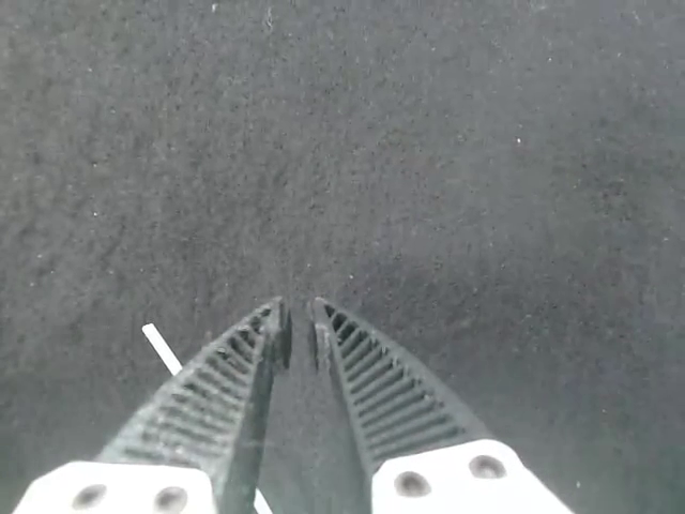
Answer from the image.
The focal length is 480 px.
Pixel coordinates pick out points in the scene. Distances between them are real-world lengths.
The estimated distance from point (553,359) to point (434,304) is 45 millimeters.
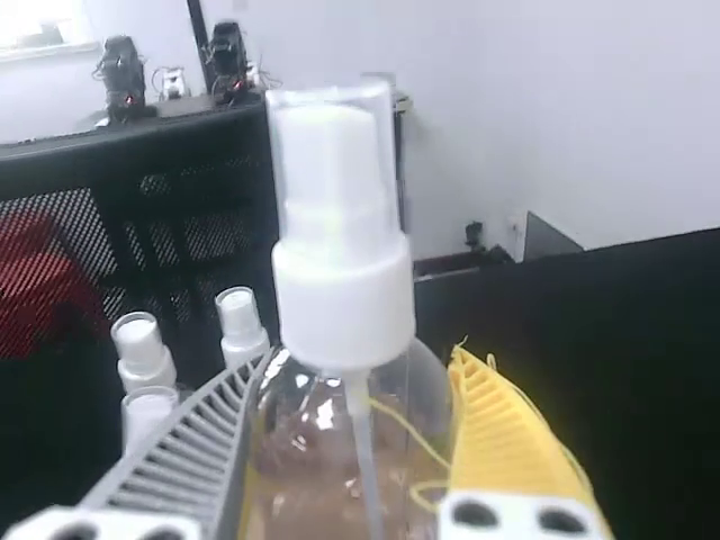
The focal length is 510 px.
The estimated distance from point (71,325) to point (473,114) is 1418 millimeters.
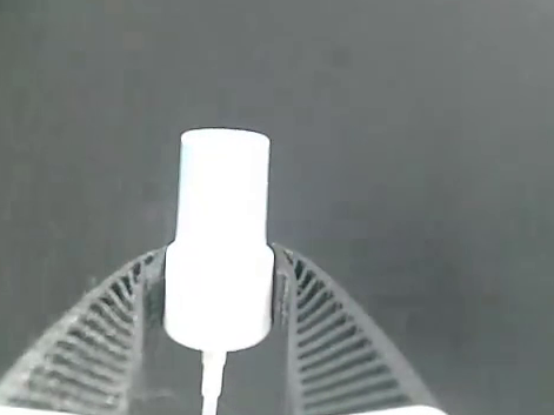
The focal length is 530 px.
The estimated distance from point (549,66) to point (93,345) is 452 millimeters.
